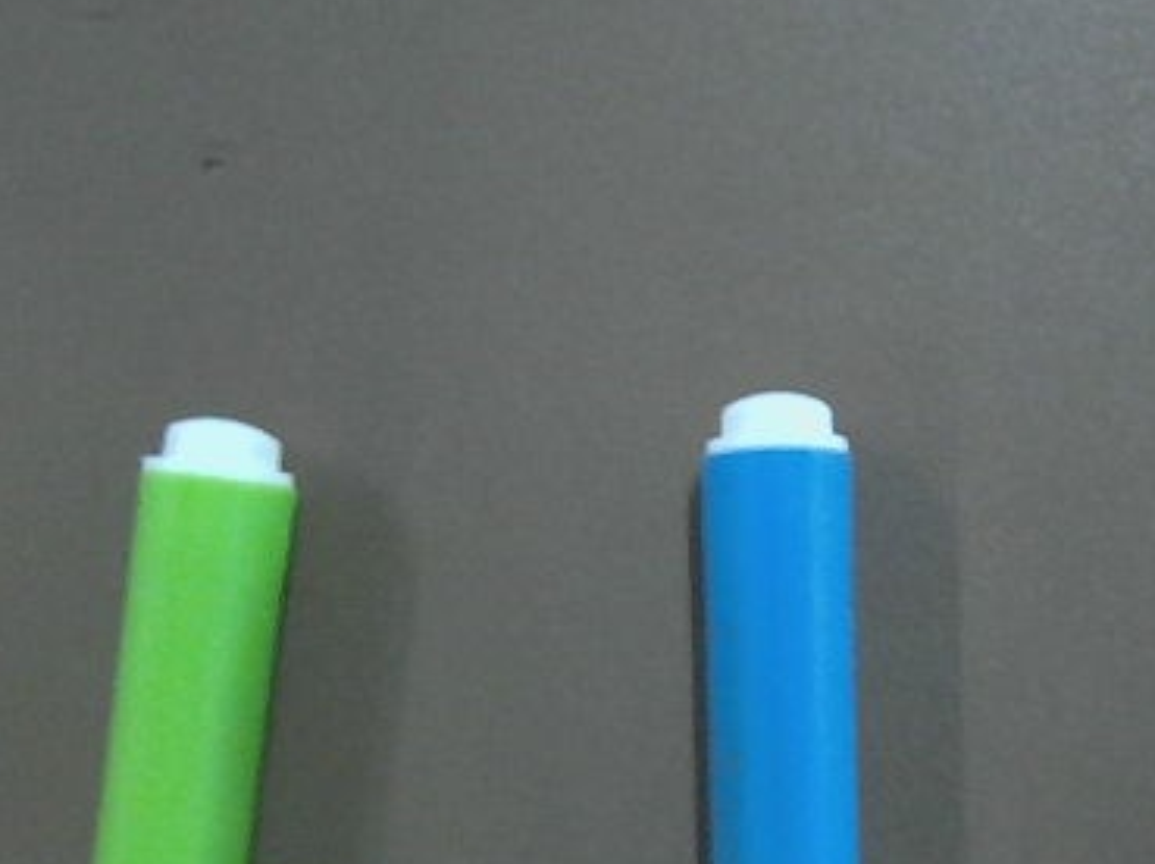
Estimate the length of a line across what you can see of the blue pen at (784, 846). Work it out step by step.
True size ~ 1.6 cm
Edges: (704, 848), (857, 846)
Size in the image = sqrt((857 - 704)**2 + (848 - 846)**2) = 153 px
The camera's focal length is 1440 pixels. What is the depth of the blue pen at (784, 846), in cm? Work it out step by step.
Depth = focal length * true size / size in the image = 1440 * 1.6 / 153 = 15.1 cm
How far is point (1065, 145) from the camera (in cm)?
16.4
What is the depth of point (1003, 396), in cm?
16.3
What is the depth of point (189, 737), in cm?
15.1
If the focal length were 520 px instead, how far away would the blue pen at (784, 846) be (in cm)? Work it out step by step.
Depth = focal length * true size / size in the image = 520 * 1.6 / 153 = 5.4 cm
